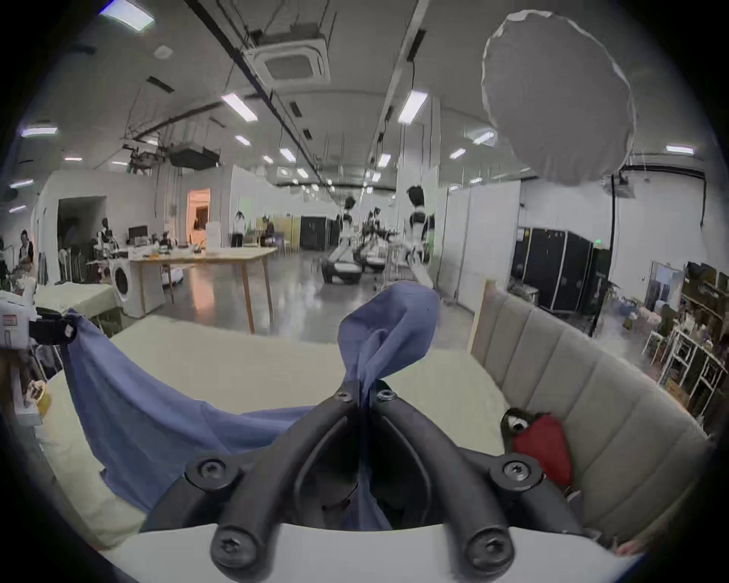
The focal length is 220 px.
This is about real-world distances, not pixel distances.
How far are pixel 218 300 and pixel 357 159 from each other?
7.699 metres

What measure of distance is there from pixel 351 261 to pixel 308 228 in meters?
4.298

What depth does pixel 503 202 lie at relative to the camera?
6.869 feet

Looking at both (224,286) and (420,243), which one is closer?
(420,243)

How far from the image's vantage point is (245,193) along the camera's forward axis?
246.44 inches

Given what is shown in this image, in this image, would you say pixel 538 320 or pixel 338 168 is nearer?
pixel 538 320

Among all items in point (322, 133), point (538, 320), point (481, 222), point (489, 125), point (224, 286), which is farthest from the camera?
point (322, 133)

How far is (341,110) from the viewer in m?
5.217

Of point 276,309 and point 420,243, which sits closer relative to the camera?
point 420,243

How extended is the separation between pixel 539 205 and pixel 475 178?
2.875m

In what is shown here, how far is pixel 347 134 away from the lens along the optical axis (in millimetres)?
6616

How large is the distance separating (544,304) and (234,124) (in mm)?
9681

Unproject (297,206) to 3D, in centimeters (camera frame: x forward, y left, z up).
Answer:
(735.0, 247.0, 315.9)

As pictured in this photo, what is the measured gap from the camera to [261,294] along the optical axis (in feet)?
10.361

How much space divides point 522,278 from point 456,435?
415.1cm

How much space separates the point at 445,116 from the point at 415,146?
1848mm

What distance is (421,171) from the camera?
16.757 feet

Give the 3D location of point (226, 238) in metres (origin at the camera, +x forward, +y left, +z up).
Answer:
(5.960, 4.503, 1.727)

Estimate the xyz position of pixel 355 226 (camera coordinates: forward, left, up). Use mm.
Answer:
(3671, 166, 1158)

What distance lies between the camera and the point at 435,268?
13.529ft

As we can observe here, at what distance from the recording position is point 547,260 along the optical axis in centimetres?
284.6

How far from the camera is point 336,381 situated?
0.762 metres

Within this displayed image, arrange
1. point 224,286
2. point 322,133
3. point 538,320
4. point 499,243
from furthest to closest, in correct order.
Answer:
point 322,133, point 224,286, point 499,243, point 538,320
